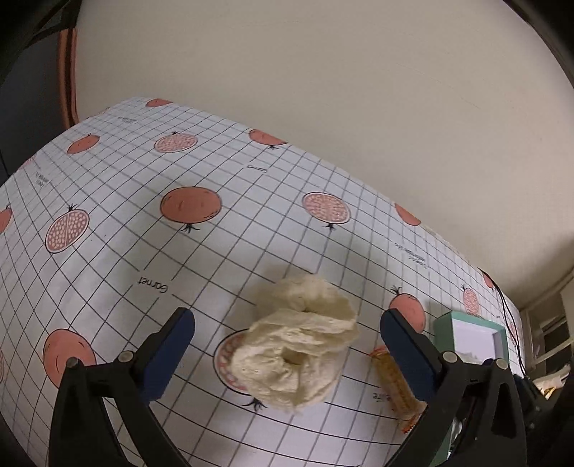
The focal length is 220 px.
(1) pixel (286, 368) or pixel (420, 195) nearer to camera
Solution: pixel (286, 368)
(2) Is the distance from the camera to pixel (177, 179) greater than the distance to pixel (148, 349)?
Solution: yes
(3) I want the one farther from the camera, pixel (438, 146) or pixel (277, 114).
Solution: pixel (277, 114)
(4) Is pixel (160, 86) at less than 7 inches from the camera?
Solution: no
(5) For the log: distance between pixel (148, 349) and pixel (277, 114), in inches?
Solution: 17.2
